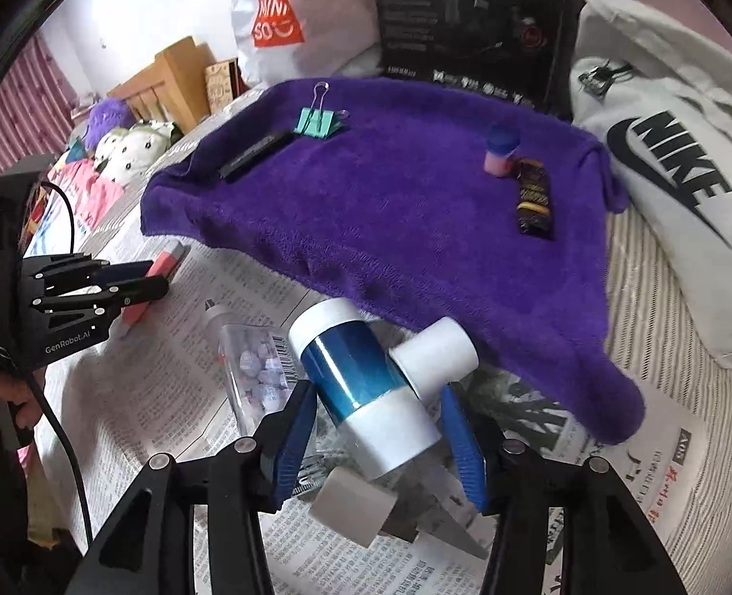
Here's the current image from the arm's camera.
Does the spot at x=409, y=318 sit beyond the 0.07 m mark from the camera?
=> yes
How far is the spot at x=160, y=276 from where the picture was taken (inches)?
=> 7.3 in
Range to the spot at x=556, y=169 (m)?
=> 0.191 m
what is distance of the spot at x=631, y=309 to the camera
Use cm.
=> 13.9 cm
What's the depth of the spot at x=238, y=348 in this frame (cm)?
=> 12.5 cm
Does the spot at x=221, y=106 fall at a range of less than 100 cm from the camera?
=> yes
